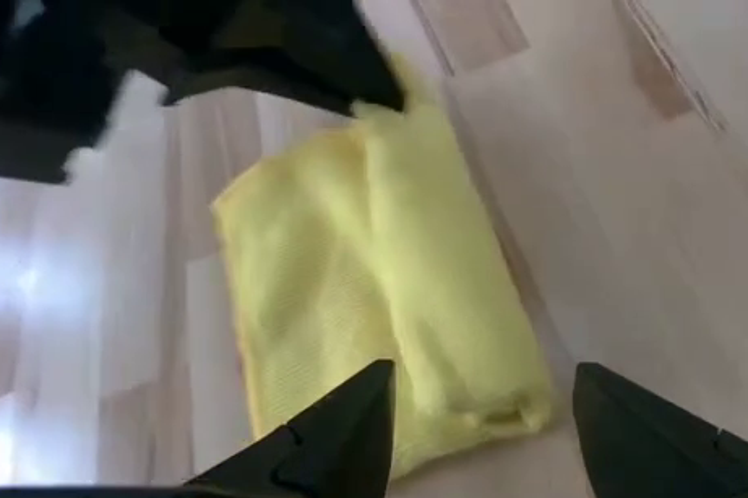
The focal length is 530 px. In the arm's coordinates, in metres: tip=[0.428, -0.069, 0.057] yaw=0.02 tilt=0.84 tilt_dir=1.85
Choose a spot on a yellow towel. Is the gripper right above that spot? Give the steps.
Yellow towel: pixel (369, 278)
Going straight down, the gripper lands at: (536, 443)
Gap right in the image ~ -0.053 m
Gap up in the image ~ 0.058 m
Image right, in the arm's axes = (cos(yaw), sin(yaw)) = (cos(0.02), sin(0.02)) = (1.000, 0.020)
Image up, in the arm's axes = (-sin(yaw), cos(yaw)) = (-0.020, 1.000)
Move = gap right * image right + gap up * image up = -0.053 * (1.000, 0.020) + 0.058 * (-0.020, 1.000) = (-0.054, 0.057) m
Target = tip + move = (0.428, -0.069) + (-0.054, 0.057) = (0.374, -0.012) m
Distance to move = sqrt((-0.054)**2 + 0.057**2) = 0.079 m
Lined up (within 0.02 m)? 0.079 >= 0.02, so no
